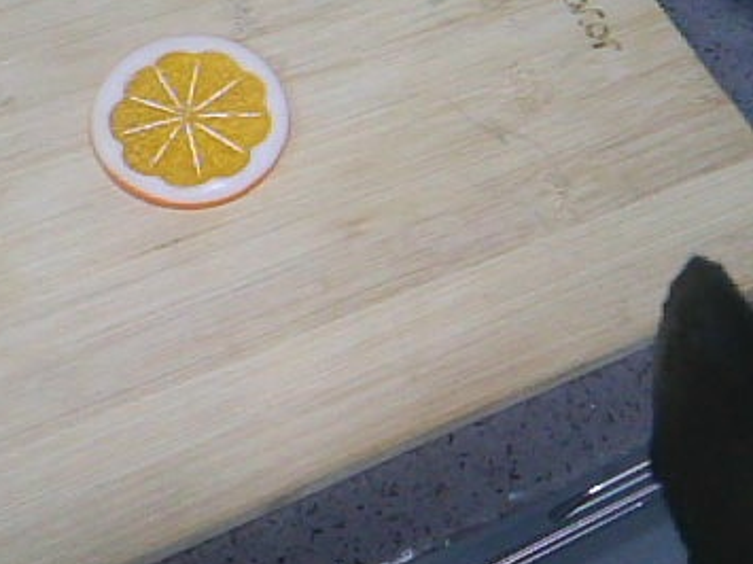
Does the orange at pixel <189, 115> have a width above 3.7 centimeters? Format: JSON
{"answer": true}

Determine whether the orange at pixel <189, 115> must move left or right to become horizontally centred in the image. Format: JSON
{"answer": "right"}

